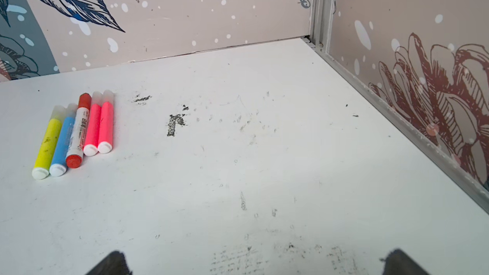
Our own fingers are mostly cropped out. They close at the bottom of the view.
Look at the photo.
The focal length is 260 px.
[request] The gripper tips — how far from the yellow pen near (58,112)? Reply in plain English.
[reply] 16.2 in.
[request] How far does the TCP still need to travel forward to reach the level of the red cap near (84,100)? Reply in plain English.
[reply] The red cap near (84,100) is 11.9 in ahead.
[request] Would a move to the left bring the gripper in line with the red cap near (84,100)? (Y/N)
[reply] Y
